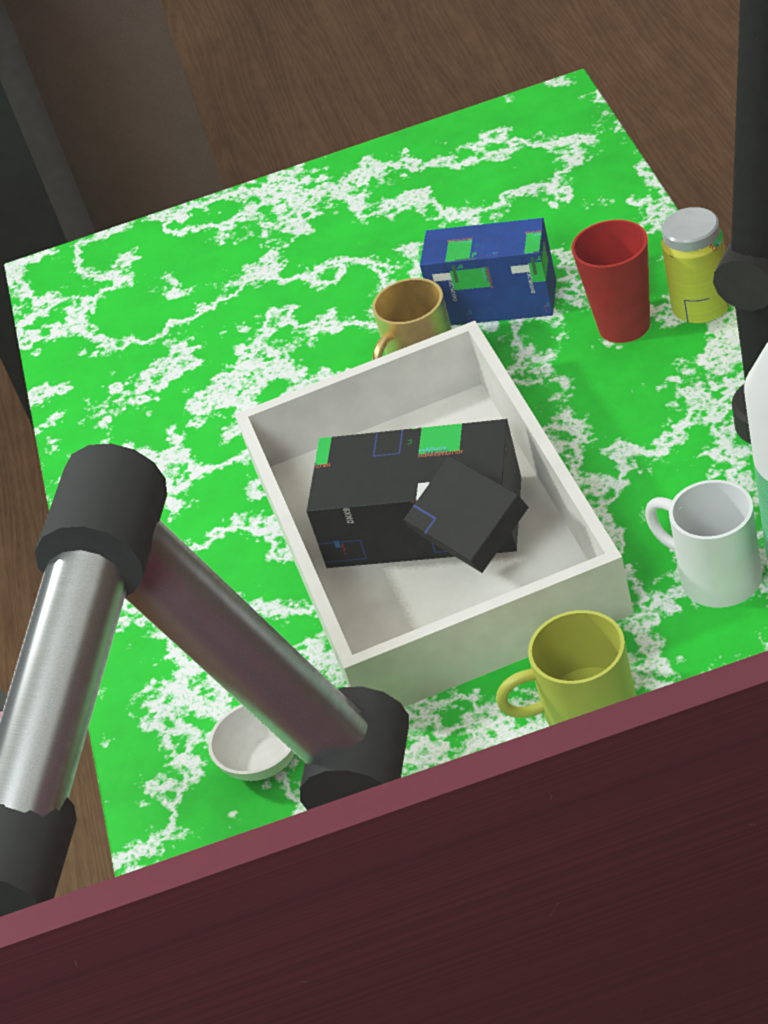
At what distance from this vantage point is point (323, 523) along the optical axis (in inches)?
72.89

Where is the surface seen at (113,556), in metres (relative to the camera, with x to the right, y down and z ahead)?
(-0.183, 0.030, 1.336)

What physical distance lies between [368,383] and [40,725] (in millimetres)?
775

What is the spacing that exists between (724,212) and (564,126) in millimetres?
865

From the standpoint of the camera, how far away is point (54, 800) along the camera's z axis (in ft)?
4.236

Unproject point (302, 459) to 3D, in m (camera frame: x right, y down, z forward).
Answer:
(-0.083, -0.053, 2.016)

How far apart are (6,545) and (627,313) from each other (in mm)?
1275

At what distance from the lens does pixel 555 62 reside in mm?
3563

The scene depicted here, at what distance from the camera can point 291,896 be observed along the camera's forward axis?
107.4 centimetres

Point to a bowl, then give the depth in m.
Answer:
(246, 747), 1.755 m

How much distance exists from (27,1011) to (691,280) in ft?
3.780

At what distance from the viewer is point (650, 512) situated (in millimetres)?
1772

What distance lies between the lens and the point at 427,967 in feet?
3.761

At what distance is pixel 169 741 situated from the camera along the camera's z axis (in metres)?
1.787

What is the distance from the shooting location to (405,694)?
174.3 centimetres

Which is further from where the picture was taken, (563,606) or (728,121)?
(728,121)

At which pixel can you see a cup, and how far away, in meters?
(615, 277), 1.967 meters

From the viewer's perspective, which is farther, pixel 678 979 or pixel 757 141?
pixel 757 141

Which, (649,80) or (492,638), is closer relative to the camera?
(492,638)
